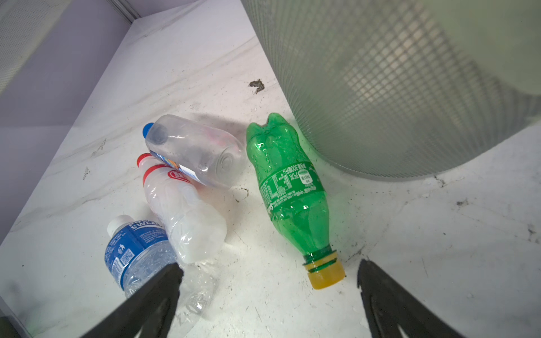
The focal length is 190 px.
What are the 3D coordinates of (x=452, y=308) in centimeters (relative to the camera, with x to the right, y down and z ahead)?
(14.6, 10.6, 14.9)

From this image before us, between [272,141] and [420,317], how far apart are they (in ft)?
0.515

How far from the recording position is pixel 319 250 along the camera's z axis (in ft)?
0.526

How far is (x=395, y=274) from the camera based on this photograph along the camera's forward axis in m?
0.168

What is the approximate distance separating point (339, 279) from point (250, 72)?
30.6 centimetres

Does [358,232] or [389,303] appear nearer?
[389,303]

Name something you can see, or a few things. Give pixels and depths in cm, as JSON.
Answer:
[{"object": "green bottle", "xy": [290, 187], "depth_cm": 16.6}]

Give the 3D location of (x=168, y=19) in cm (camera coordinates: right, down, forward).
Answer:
(-27.2, -37.7, 52.6)

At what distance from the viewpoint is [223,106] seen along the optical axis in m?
0.322

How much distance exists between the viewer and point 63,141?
485mm

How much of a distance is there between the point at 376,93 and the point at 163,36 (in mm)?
591

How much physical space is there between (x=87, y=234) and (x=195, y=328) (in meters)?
0.265

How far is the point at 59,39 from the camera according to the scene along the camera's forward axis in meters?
0.478

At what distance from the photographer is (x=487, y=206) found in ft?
0.536

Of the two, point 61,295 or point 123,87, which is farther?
point 123,87

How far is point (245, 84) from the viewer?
322 mm

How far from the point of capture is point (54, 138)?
18.77 inches
